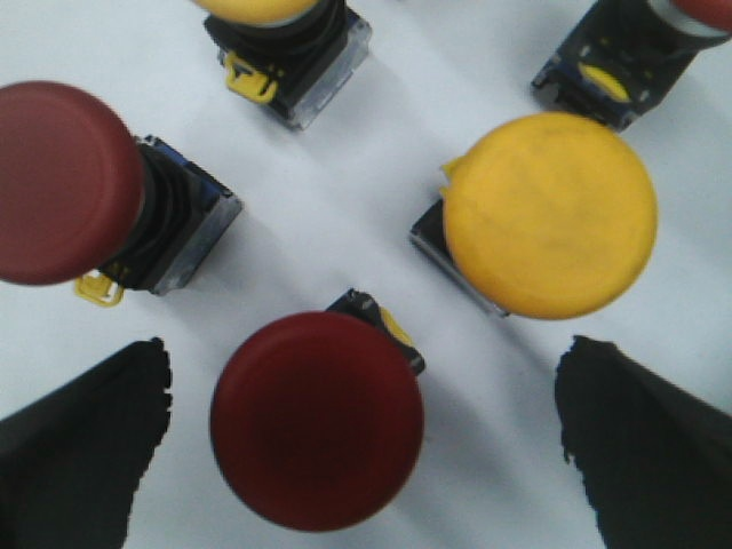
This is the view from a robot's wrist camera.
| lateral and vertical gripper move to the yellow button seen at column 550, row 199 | 3.3 cm to the right, 4.5 cm up. |
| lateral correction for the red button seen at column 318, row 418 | 0.8 cm to the left. |
